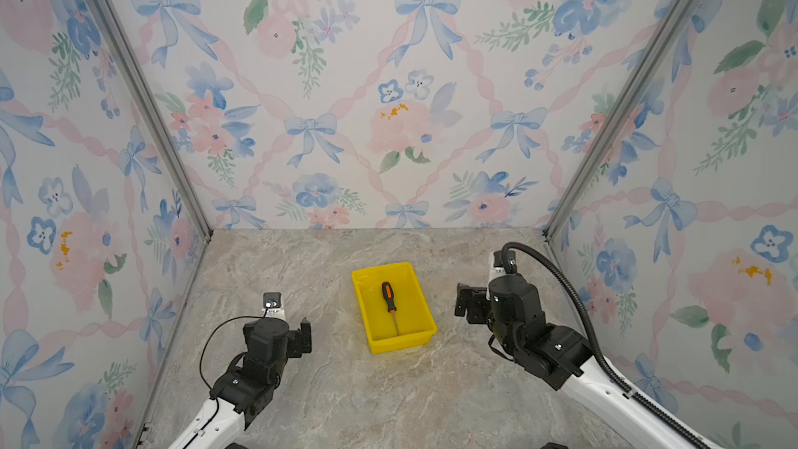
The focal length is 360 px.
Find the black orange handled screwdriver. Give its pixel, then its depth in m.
(387, 291), 1.038 m
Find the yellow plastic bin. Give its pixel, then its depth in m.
(416, 325), 0.999 m
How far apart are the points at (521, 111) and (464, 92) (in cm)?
16.7
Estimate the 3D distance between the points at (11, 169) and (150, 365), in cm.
57.7
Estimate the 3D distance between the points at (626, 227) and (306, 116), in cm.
87.9
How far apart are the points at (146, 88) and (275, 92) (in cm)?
30.9
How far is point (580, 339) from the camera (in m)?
0.52
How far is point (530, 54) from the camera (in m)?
0.84
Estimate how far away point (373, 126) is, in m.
0.98
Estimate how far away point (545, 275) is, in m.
1.11
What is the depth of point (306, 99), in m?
0.92
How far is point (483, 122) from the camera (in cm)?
96.7
